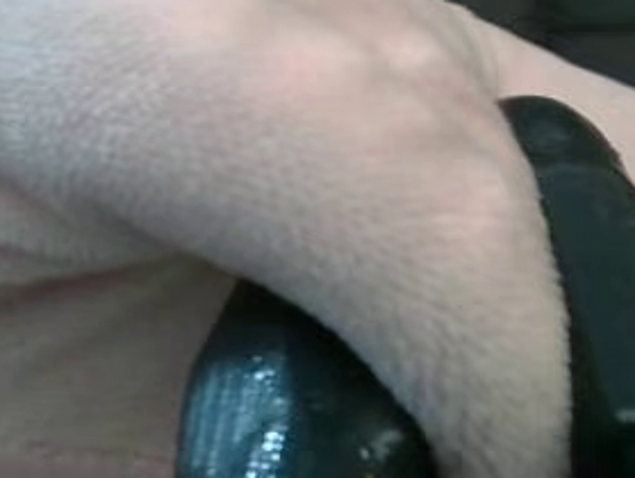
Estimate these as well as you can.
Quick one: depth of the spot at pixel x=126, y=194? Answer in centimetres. 6.2
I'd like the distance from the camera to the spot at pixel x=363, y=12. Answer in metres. 0.070
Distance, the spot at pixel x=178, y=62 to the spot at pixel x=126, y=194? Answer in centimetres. 1.0
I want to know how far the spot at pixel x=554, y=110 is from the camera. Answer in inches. 3.4
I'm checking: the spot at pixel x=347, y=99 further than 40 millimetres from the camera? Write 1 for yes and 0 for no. 1
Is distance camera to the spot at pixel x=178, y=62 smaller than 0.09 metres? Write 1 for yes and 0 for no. 1
